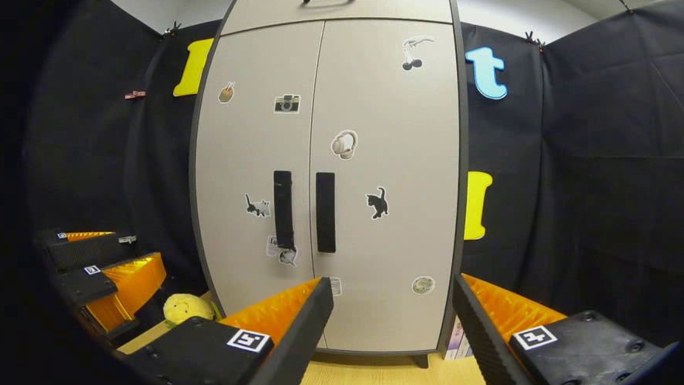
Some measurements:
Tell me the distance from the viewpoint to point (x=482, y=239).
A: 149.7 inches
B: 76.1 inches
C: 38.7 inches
C
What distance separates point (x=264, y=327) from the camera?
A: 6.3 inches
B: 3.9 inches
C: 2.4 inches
B
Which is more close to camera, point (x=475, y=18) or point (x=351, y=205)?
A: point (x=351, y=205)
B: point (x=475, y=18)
A
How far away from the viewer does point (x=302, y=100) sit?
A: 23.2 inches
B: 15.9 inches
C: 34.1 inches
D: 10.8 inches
B
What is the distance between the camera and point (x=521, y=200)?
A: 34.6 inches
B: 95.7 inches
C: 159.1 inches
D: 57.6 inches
A
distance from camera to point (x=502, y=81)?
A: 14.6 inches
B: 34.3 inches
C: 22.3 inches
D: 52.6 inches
B
